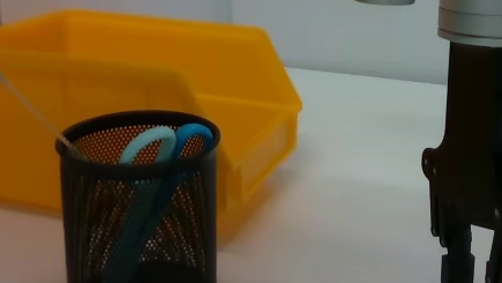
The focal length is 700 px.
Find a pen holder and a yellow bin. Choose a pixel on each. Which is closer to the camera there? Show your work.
Pen holder: at (139, 218), depth: about 34.5 cm
Yellow bin: at (82, 64), depth: about 45.2 cm
Compare the depths: 34.5 < 45.2
Closer to the camera: pen holder
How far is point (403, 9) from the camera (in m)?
0.866
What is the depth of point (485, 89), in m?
0.325
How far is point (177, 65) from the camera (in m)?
0.577
